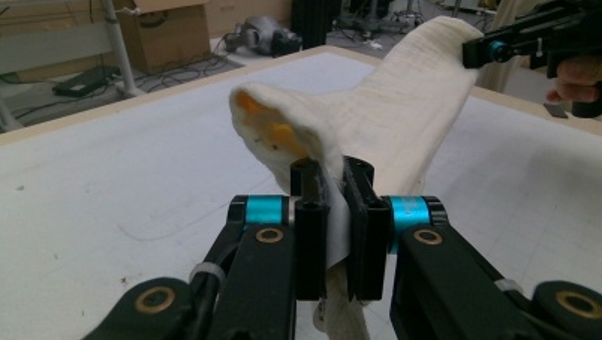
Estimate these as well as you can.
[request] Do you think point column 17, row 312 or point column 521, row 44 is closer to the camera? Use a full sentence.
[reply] Looking at point column 17, row 312 and point column 521, row 44, the camera sits closer to point column 17, row 312.
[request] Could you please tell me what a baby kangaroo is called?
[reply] A joey.
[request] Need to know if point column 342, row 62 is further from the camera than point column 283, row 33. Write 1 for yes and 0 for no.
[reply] 0
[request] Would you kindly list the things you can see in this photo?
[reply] I can see black gripper jaws with blue parts, a cream-coloured fabric item, a white table, a cardboard box, cables on the floor and part of a hand.
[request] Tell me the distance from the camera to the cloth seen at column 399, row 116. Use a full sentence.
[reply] The distance from the camera to the cloth seen at column 399, row 116 comes out to 20.1 cm.
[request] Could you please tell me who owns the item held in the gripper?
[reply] Sorry, the photo can't show that.
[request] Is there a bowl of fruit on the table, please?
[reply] No, there is no bowl of fruit on the table.
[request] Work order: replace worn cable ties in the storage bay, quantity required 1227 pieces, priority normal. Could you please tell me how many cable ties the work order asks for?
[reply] The work order asks for 1227 pieces.
